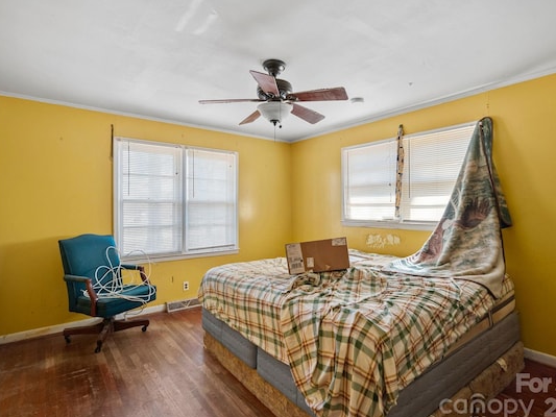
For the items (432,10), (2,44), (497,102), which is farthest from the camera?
(497,102)

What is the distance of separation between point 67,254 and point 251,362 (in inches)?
88.1

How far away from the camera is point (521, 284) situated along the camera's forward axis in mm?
2659

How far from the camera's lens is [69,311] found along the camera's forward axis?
127 inches

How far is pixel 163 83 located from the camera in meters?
2.91

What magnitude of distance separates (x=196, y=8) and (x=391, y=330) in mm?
2091

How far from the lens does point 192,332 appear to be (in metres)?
3.33

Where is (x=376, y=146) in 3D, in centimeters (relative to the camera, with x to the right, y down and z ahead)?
(129, -81, 392)

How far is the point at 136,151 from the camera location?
3.83m

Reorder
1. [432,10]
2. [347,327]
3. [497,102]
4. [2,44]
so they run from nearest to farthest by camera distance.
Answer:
[347,327] → [432,10] → [2,44] → [497,102]

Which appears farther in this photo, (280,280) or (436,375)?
(280,280)

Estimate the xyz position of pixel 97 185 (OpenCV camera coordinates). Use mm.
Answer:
(-2090, -272, 3606)

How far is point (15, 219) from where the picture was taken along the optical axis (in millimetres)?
3167

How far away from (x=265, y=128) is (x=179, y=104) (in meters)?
1.38

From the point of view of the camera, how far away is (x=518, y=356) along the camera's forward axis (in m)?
2.38

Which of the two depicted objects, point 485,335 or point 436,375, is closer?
point 436,375

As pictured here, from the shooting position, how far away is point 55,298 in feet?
11.0

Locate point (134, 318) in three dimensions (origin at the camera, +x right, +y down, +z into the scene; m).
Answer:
(-1.74, 1.34, 3.74)

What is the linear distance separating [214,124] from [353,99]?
6.48 feet

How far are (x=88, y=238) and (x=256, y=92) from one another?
239cm

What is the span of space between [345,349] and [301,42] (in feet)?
6.54

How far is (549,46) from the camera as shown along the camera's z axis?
215 centimetres

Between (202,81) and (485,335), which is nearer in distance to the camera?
(485,335)
